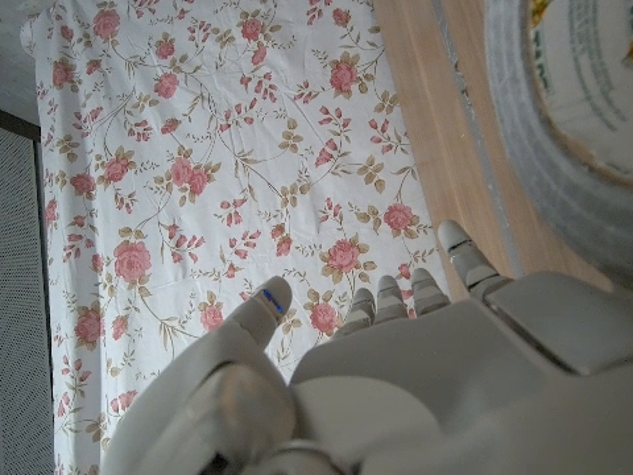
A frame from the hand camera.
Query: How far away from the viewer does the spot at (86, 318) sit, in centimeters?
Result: 60.0 cm
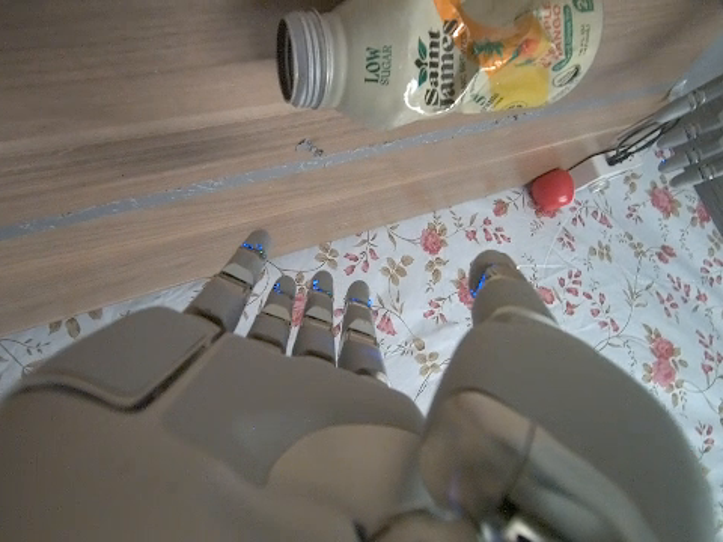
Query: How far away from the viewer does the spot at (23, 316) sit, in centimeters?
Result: 36.2 cm
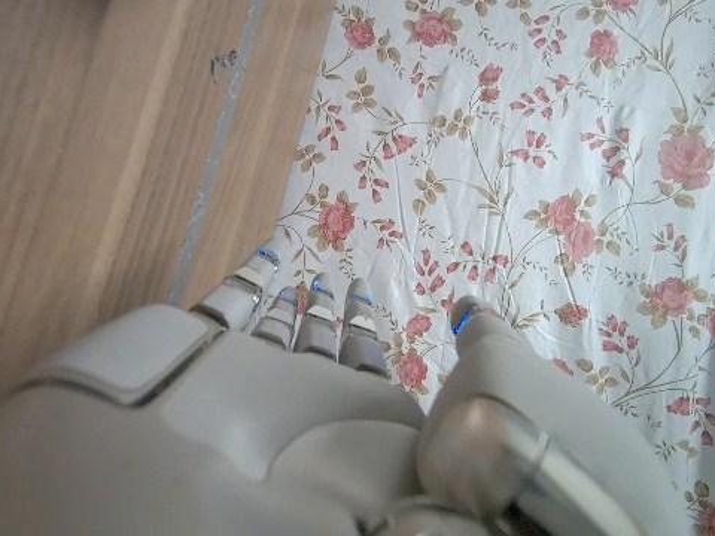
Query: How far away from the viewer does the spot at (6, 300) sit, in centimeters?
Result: 10.1 cm
